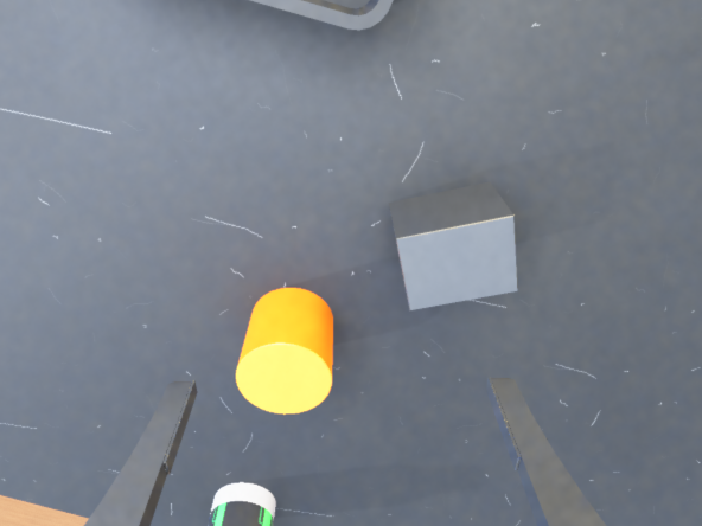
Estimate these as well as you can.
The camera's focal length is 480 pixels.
depth from camera for the cylinder at (287, 352)
Give it in mm. No need to be exact.
Answer: 244 mm
How far off is the block at (455, 245) from point (675, 353) in mm? No need to be exact.
Answer: 196 mm
What is the distance between the camera and the block at (455, 245) in mm? No need to be exact.
Answer: 225 mm
depth of point (356, 49)
Give it in mm. No need to be exact.
Answer: 220 mm
Depth estimate for point (223, 156), please. Give it in mm. No need to be exact.
Answer: 245 mm
